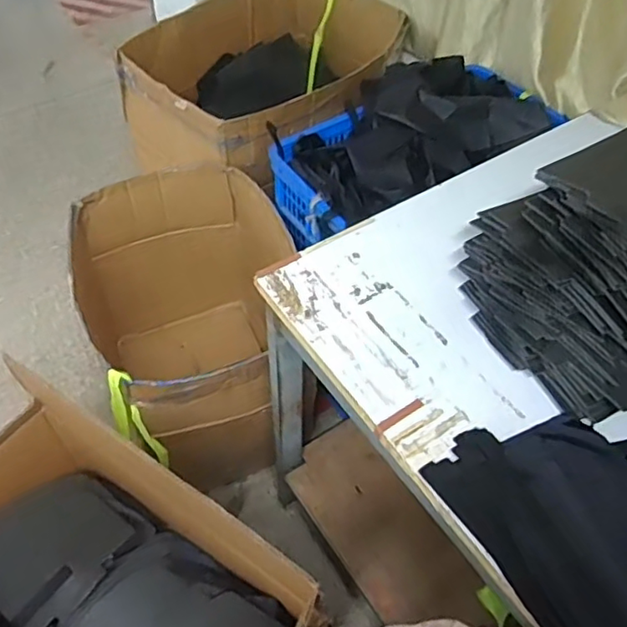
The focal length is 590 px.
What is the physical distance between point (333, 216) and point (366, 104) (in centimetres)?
30.8

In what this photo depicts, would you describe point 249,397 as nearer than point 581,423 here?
No

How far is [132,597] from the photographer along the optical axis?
93.3 centimetres

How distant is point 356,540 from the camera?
3.659 ft

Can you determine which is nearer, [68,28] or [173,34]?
[173,34]

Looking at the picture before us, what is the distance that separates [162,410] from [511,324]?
1.981ft

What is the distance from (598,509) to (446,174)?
76.7 centimetres

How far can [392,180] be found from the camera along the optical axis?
3.488 feet

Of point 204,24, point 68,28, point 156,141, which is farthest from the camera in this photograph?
point 68,28

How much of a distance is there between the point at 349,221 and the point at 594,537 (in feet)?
2.085

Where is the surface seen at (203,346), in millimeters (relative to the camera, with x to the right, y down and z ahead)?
(-288, 87, 1553)

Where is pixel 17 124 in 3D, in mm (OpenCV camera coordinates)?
(-1035, -660, 2073)

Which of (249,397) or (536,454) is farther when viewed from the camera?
(249,397)

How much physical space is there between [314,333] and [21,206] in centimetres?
144.7

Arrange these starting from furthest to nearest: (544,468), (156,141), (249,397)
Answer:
1. (156,141)
2. (249,397)
3. (544,468)

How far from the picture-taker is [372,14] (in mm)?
1503

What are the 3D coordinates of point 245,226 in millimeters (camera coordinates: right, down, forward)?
(-160, -204, 1392)

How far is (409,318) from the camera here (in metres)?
0.742

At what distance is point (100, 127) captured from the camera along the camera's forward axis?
197.6 centimetres

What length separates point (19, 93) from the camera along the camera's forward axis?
219.6cm

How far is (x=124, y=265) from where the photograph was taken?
4.483 feet

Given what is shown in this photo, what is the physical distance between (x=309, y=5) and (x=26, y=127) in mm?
1082

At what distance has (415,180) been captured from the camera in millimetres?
1103
